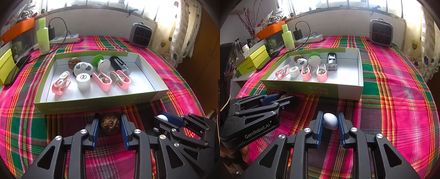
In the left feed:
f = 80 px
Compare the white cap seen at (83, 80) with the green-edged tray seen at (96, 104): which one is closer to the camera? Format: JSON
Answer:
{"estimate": "green-edged tray"}
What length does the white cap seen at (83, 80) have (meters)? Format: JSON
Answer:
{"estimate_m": 0.036}
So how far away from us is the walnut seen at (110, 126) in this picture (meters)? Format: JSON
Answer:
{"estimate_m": 0.099}
